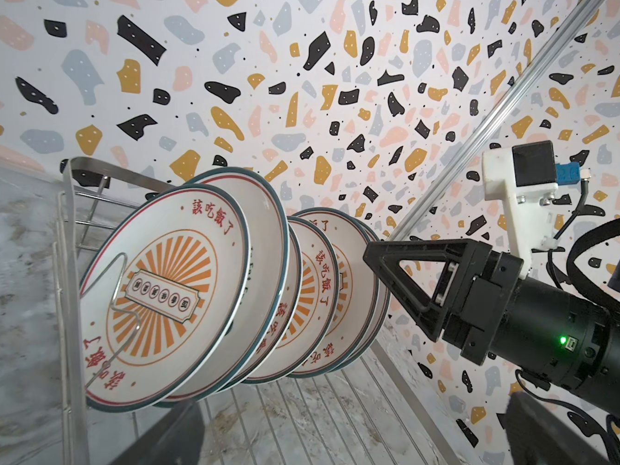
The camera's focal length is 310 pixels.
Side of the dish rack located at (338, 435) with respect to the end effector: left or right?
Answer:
Left, as far as I can tell.
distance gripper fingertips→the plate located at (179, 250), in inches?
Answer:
It measures 9.6 in.
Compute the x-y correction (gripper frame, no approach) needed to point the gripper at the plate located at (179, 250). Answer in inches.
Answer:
Shift 6.0 in left and 1.8 in down.
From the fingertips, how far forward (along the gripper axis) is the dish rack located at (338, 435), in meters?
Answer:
0.192 m in the pointing direction.
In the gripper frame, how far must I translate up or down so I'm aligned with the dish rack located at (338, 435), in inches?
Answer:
Shift 11.9 in down.
